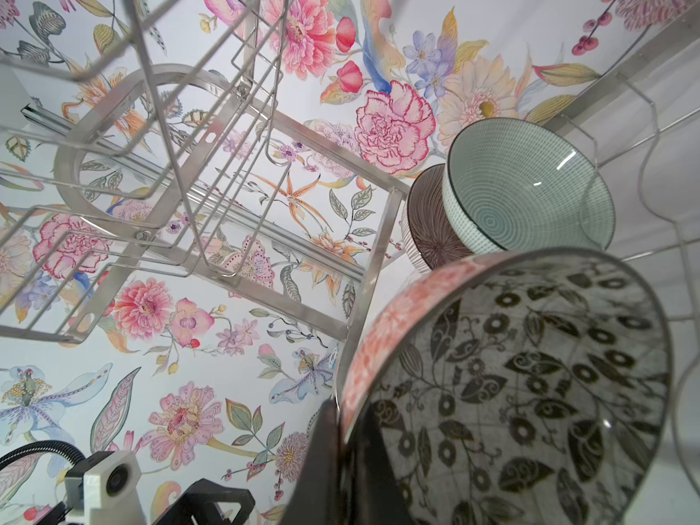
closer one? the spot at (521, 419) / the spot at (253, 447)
The spot at (521, 419)

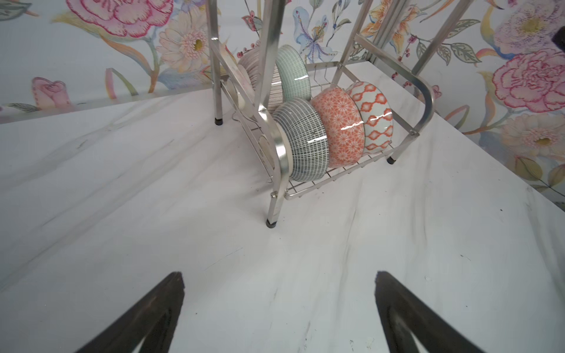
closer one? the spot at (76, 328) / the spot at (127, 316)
The spot at (127, 316)

